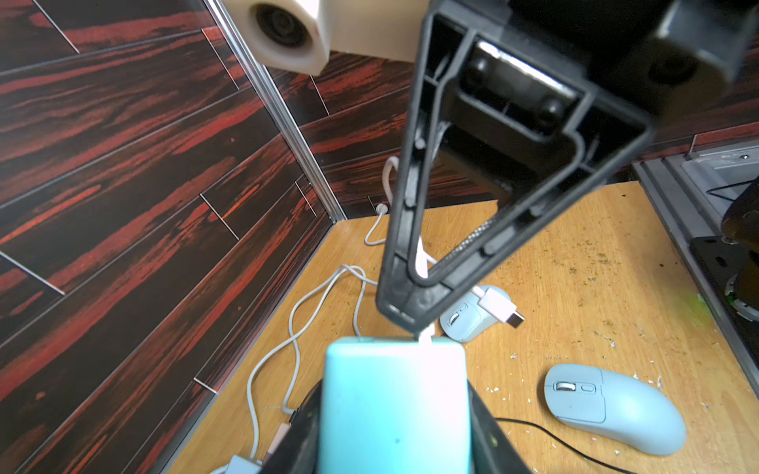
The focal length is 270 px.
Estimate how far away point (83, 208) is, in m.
0.366
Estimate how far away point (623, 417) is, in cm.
24.2
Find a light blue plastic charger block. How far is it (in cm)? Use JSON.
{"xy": [393, 422], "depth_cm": 6.4}
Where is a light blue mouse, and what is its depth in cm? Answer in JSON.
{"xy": [599, 400], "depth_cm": 25.5}
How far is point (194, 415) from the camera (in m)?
0.465
